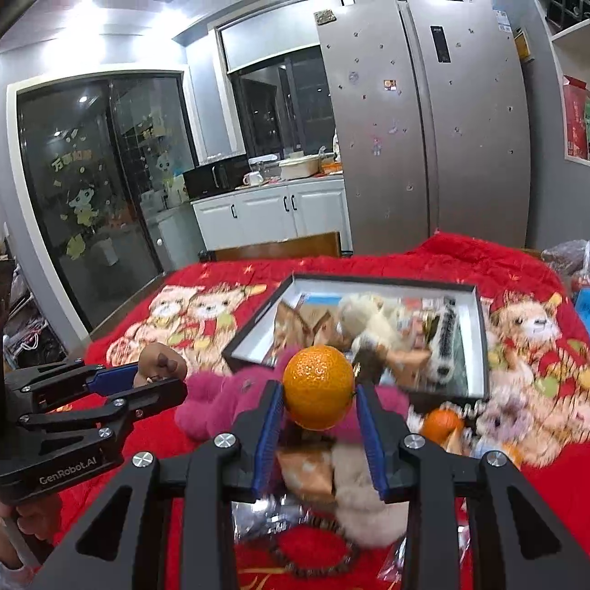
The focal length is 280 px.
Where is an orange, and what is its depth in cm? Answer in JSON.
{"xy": [317, 380], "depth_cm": 11.3}
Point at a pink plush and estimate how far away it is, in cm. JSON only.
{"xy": [211, 406], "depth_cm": 24.6}
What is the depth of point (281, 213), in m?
1.83
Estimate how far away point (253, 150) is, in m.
2.08
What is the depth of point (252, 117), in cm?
190.7
